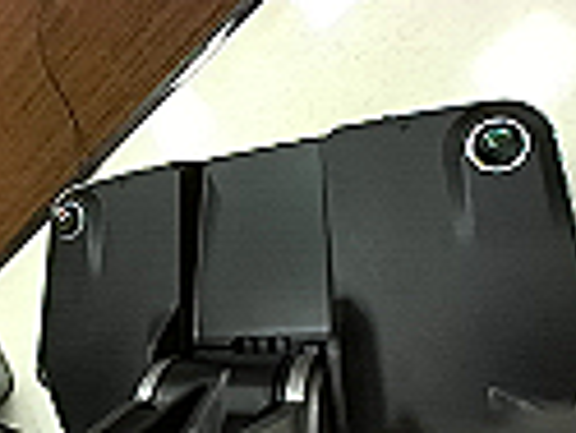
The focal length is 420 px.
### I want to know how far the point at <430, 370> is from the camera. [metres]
approximately 0.377 metres

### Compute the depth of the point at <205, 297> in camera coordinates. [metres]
approximately 0.513 metres

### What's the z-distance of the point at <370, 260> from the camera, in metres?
approximately 0.416 metres

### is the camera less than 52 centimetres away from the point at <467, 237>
yes

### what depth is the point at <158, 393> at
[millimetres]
approximately 382 millimetres

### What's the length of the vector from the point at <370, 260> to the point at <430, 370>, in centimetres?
approximately 11.5 centimetres

